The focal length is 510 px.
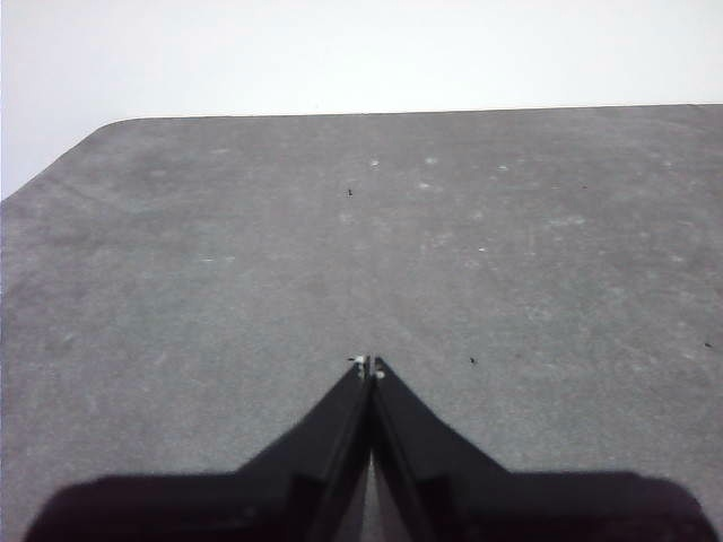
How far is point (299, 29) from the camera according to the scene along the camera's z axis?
2.282 ft

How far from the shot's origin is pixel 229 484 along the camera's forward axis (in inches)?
2.20

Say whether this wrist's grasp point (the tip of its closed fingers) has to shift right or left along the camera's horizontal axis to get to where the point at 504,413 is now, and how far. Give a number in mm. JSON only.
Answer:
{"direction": "right", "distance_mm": 72}

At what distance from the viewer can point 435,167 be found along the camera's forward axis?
0.574 meters

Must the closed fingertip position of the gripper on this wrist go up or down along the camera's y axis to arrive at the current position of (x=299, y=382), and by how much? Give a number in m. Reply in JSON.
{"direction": "down", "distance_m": 0.037}

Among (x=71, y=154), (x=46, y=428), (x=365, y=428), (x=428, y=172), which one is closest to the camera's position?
(x=365, y=428)

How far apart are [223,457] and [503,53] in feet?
2.200

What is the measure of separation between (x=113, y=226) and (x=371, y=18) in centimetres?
44.1

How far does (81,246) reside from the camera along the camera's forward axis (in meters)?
0.436

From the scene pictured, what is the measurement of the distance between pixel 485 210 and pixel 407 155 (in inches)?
6.39

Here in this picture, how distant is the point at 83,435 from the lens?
26.8 cm

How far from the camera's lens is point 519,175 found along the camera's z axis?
55.1cm

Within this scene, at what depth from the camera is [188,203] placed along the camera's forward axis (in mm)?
504

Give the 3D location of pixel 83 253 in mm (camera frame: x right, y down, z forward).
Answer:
(-237, -15, 426)

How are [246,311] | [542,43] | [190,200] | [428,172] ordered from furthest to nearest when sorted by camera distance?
[542,43] → [428,172] → [190,200] → [246,311]

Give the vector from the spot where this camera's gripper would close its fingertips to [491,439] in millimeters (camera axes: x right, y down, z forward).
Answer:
(62, 59, 128)

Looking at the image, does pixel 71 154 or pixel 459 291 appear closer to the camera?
pixel 459 291

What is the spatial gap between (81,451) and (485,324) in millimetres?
241

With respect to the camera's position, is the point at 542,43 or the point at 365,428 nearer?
the point at 365,428

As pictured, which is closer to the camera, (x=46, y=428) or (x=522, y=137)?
(x=46, y=428)

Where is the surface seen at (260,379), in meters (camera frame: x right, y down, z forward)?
(-0.064, 0.063, 0.300)

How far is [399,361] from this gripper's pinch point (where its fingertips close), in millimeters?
180

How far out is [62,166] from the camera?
0.597m

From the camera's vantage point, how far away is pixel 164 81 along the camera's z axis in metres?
0.725

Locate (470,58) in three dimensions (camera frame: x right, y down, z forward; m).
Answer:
(0.142, -0.302, 0.727)

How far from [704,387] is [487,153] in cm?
38.5

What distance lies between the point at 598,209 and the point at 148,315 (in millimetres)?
395
